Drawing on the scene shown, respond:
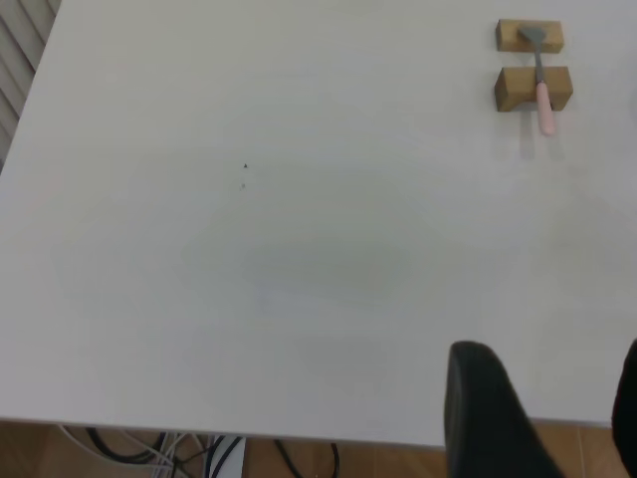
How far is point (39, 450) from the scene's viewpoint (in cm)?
157.4

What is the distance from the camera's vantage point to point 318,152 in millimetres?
565

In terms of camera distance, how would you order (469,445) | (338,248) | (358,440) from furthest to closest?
(338,248), (358,440), (469,445)

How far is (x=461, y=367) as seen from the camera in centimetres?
11.2

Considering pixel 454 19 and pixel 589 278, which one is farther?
pixel 454 19

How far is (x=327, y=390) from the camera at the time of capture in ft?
1.546

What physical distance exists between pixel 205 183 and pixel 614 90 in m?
0.398

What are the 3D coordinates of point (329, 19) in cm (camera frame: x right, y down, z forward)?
(0.5, -23.5, 63.6)

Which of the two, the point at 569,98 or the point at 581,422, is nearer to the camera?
the point at 581,422

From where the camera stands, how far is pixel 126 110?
1.934ft

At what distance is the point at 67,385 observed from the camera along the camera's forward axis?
0.476m

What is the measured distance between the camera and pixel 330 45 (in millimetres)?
621

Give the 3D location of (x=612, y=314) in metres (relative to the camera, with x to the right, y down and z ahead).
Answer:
(0.231, 0.055, 0.494)

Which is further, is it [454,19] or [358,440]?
[454,19]

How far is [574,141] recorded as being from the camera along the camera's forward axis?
0.566 metres

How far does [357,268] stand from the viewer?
0.515 m

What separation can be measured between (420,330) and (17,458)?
1.455 meters

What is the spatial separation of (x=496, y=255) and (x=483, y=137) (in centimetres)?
12.0

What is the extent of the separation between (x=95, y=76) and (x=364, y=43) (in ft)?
0.887

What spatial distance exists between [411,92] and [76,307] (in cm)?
36.2

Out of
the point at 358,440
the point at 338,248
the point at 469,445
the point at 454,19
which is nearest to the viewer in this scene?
the point at 469,445

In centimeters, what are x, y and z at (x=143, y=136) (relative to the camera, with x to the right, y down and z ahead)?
(-17.0, -10.3, 57.5)

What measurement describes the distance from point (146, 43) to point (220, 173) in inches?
6.99
